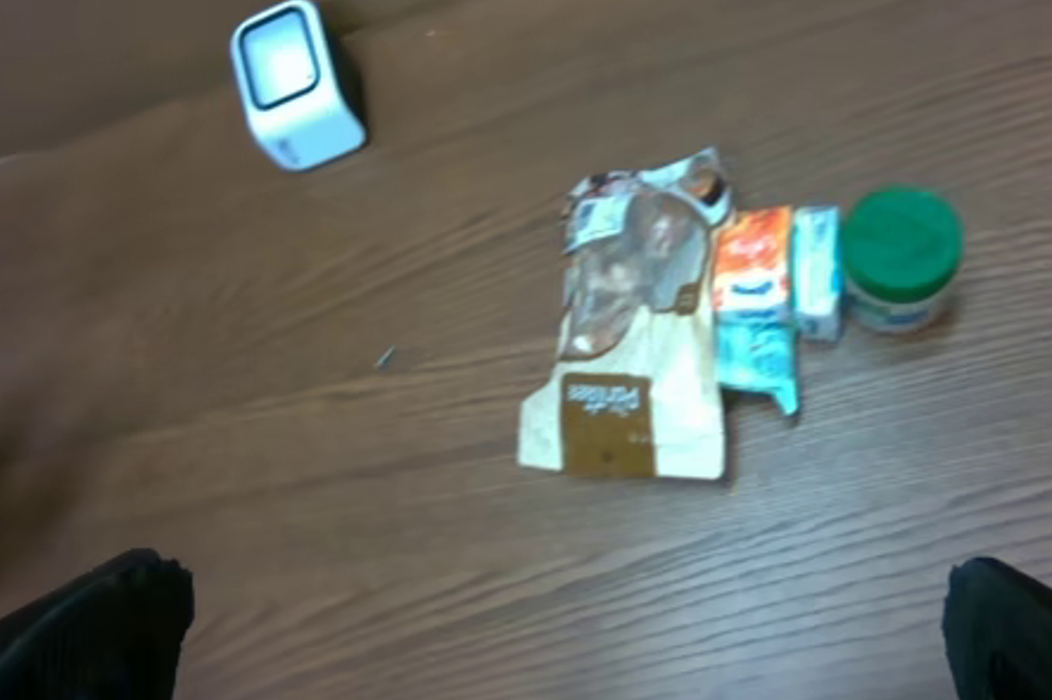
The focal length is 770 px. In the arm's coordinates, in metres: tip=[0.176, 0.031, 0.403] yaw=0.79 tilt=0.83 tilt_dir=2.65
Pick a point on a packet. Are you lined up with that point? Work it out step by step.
Packet: pixel (620, 418)
Where the gripper would land if lowered vertically: (782, 600)
Offset right in the image ≈ -0.091 m
Offset up in the image ≈ 0.109 m
Image right, in the arm's axes = (cos(yaw), sin(yaw)) = (cos(0.79), sin(0.79)) = (0.704, 0.710)
Image up, in the arm's axes = (-sin(yaw), cos(yaw)) = (-0.710, 0.704)
Move = offset right × image right + offset up × image up = -0.091 × (0.704, 0.710) + 0.109 × (-0.710, 0.704) = (-0.141, 0.012) m
Goal = tip + move = (0.176, 0.031) + (-0.141, 0.012) = (0.035, 0.043) m
Distance to move = √((-0.141)² + 0.012²) = 0.142 m
Lined up (within 0.02 m)? 0.142 ≥ 0.02, so no
